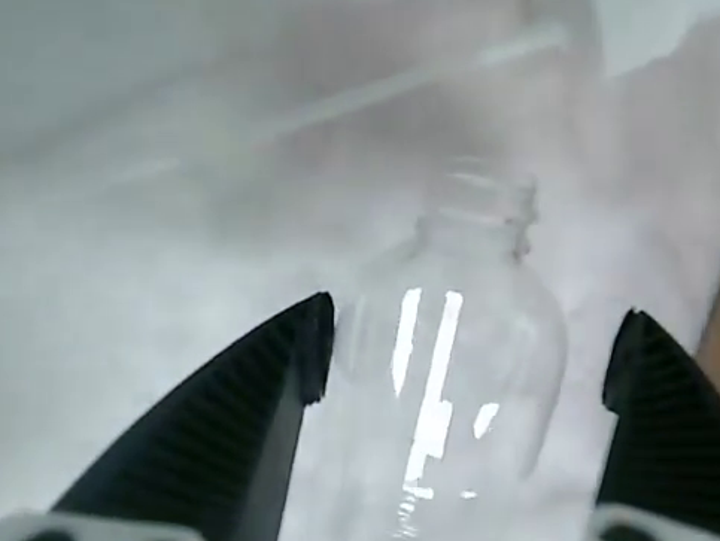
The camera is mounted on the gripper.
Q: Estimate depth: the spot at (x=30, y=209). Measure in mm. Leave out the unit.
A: 126
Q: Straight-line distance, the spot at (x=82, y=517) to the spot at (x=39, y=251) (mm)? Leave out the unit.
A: 65
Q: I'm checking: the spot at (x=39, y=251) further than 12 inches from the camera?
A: no
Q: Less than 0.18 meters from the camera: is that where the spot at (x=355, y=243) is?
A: yes
